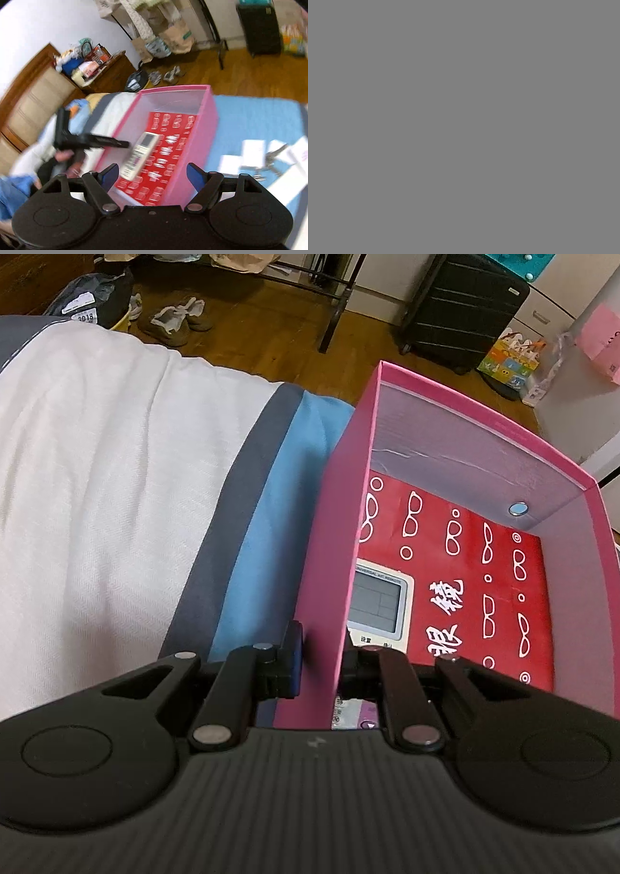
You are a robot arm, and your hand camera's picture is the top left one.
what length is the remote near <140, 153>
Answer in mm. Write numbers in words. one hundred forty-six millimetres
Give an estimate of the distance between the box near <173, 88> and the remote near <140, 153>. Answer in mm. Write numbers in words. one hundred eighty-four millimetres
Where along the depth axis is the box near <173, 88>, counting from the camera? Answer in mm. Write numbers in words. three hundred twenty-six millimetres
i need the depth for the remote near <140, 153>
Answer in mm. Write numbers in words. three hundred seventy-three millimetres
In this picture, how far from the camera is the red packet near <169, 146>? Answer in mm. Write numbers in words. three hundred fifty-four millimetres
